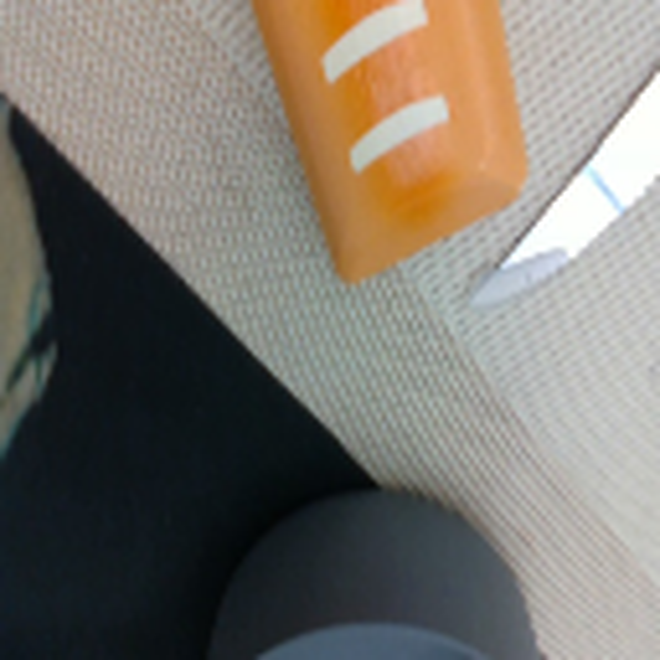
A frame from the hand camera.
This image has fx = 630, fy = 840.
Measured from the camera, the point at (358, 595) is 15.7 cm away.
The camera sees the point at (435, 600) at a depth of 15.8 cm.
In the real scene, the point at (435, 569) and the point at (435, 600) are separated by 0.8 cm, point to point.
The picture puts the point at (435, 569) at a depth of 16.4 cm.
